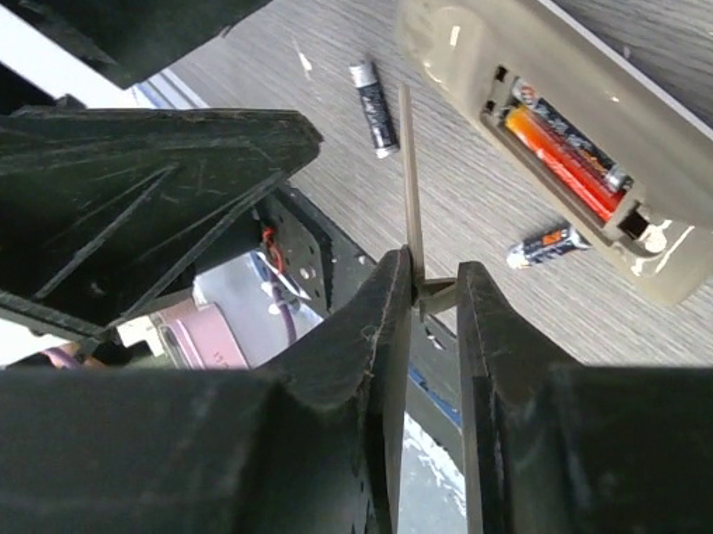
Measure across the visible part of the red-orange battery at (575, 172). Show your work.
Physical span ≈ 4.2 cm
Edge pixels: (510, 111), (614, 209)
Span in the image = sqrt((614 - 510)^2 + (209 - 111)^2) = 143 px
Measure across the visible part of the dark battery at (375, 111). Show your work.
Physical span ≈ 4.1 cm
Edge pixels: (360, 63), (389, 154)
Span in the image = sqrt((389 - 360)^2 + (154 - 63)^2) = 96 px
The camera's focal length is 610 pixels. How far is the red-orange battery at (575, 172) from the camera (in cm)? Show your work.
Depth = focal length * physical span / span in the image = 610 * 4.2 / 143 = 17.9 cm
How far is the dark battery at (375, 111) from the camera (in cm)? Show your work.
Depth = focal length * physical span / span in the image = 610 * 4.1 / 96 = 26.1 cm
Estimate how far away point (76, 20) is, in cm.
20.2
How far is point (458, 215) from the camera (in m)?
0.259
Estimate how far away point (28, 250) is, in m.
0.152
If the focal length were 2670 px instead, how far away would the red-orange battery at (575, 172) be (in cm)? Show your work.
Depth = focal length * physical span / span in the image = 2670 * 4.2 / 143 = 78.4 cm
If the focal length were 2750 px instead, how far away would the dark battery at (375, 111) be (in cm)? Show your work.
Depth = focal length * physical span / span in the image = 2750 * 4.1 / 96 = 117.4 cm
